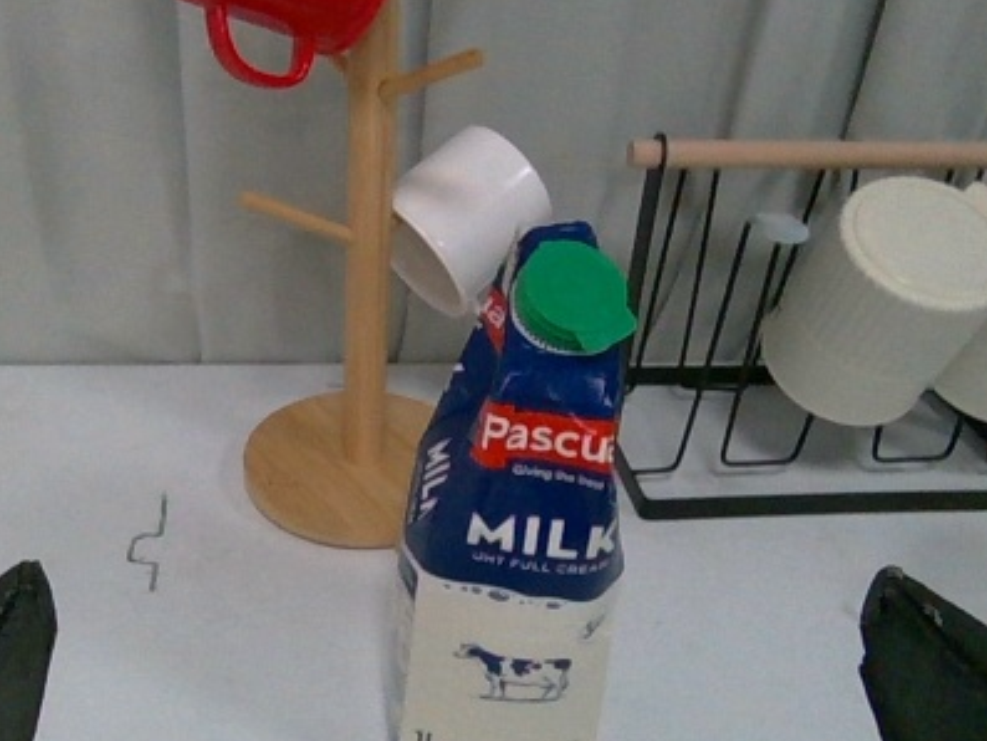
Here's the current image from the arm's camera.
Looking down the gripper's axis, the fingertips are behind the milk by 0.15 meters.
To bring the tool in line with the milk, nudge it right.
